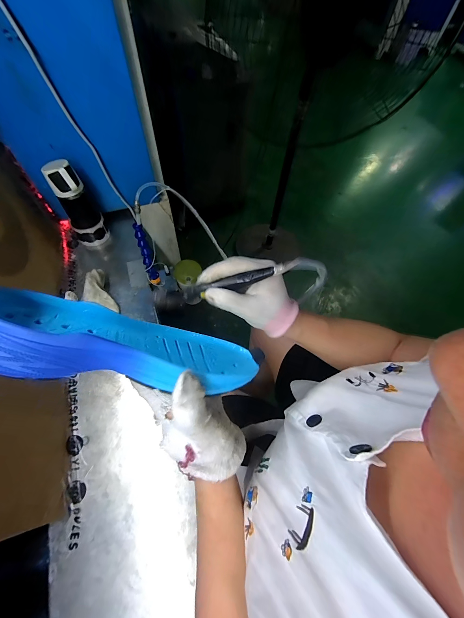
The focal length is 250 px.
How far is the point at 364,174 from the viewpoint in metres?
2.125

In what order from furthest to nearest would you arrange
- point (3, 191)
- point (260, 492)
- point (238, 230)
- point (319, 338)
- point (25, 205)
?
point (238, 230) → point (25, 205) → point (3, 191) → point (319, 338) → point (260, 492)

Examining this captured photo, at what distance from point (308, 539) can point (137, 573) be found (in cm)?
36.6

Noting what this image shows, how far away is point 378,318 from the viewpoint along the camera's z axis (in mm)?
1579

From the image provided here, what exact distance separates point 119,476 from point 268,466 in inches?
12.42

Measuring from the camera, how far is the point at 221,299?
271mm

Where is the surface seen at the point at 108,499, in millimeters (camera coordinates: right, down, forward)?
(-204, 315, 420)

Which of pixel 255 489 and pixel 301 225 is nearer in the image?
pixel 255 489

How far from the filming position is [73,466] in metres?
0.440

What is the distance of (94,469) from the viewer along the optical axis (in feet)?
1.453

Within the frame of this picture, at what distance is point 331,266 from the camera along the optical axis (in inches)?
64.89

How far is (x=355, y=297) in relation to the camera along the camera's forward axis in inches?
61.21

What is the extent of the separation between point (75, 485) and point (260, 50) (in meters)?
1.237

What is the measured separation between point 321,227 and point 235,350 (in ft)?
5.483

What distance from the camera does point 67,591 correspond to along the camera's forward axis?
1.200ft

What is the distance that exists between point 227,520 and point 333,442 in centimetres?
12.7

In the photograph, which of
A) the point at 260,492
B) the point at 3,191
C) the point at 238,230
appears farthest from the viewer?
the point at 238,230

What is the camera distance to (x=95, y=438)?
465mm

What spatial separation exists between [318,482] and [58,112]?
2.447ft

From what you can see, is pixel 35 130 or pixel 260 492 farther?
pixel 35 130

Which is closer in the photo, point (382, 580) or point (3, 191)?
point (382, 580)

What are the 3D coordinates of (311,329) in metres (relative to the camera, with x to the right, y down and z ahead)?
(0.101, 0.026, 0.322)

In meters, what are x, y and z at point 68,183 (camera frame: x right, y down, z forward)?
(-0.342, -0.263, 0.533)
